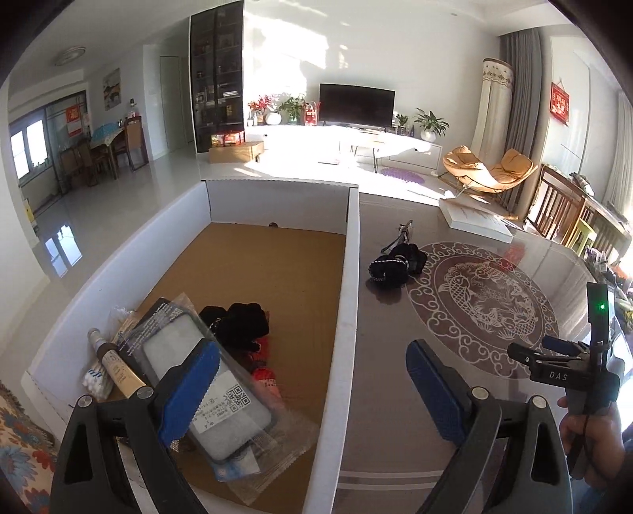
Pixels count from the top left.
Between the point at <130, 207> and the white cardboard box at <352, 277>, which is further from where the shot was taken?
The point at <130, 207>.
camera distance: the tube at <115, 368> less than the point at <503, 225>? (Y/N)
Y
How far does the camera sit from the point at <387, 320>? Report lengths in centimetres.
It's about 32.5 centimetres away.
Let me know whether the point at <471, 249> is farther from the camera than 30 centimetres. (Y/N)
Y
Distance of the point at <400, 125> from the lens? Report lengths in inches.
Looks like 93.7 inches.
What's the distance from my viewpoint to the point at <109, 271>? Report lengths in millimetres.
Roughly 251 millimetres.
